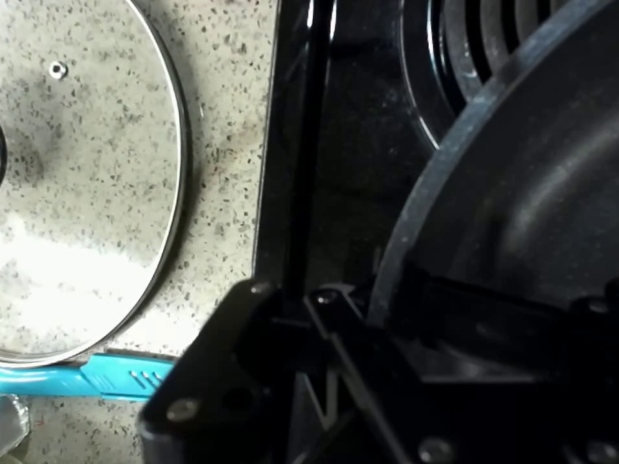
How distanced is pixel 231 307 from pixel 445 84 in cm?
12.1

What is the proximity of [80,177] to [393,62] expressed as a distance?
8.16 inches

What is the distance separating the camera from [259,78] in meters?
0.258

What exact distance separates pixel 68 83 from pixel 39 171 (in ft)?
0.192

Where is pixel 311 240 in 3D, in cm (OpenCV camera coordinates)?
(0.1, 0.3, 20.3)

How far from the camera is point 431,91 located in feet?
0.601

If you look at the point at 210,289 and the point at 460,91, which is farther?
the point at 210,289

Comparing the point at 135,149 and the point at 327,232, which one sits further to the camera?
the point at 135,149

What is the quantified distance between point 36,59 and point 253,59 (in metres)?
0.147

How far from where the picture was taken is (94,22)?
0.286 meters

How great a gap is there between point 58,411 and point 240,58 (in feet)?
0.824

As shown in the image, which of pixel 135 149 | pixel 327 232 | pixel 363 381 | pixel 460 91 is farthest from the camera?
pixel 135 149

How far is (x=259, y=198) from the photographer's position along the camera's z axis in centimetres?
20.2

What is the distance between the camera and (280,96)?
0.196 metres

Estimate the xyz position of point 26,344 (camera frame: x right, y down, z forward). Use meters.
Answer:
(-0.185, 0.074, 0.316)

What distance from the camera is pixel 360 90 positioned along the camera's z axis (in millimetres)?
194

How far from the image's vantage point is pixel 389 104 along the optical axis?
0.628 feet

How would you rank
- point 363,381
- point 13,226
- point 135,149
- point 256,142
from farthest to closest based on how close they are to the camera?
point 13,226
point 135,149
point 256,142
point 363,381

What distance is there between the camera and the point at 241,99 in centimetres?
26.2

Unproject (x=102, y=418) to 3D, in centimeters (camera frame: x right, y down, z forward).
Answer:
(-13.0, 11.8, 30.2)

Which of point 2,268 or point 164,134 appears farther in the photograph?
point 2,268

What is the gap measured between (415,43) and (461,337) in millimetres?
116

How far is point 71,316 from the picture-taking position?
304mm
